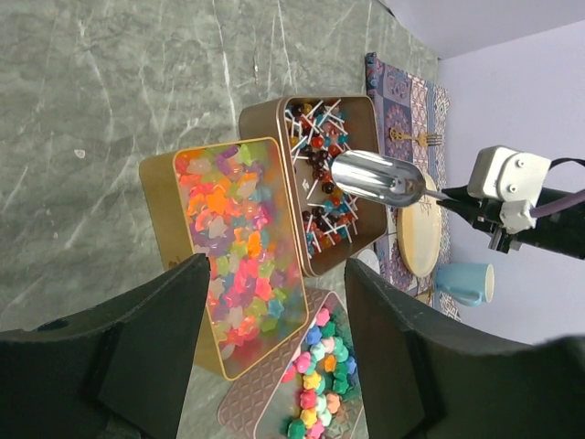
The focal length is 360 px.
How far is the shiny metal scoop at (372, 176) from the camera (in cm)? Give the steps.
Real span ≈ 14.4 cm
Endpoints: (331, 166), (447, 196)
Span in the image = √((447 - 331)² + (196 - 166)²) = 120 px
Depth = focal length · real span / span in the image = 360 · 14.4 / 120 = 43.2 cm
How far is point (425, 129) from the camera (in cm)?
75.1
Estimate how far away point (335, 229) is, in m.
0.46
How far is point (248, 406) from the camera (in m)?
0.33
